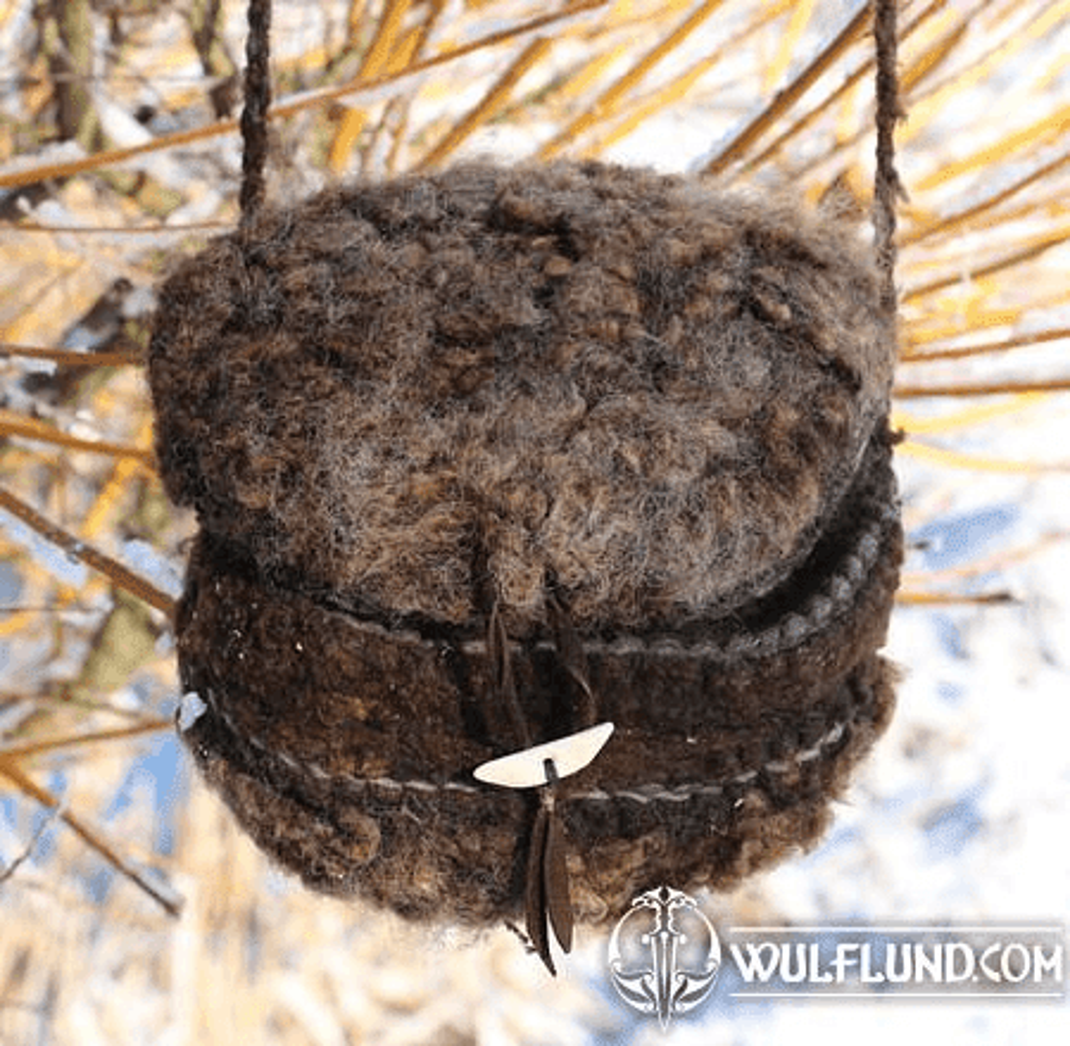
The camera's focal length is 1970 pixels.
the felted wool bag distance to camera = 519 mm
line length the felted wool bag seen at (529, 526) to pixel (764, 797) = 115 mm
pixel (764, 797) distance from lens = 569 mm
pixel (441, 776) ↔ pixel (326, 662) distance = 46 mm
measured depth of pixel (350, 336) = 539 mm
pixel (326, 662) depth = 539 mm
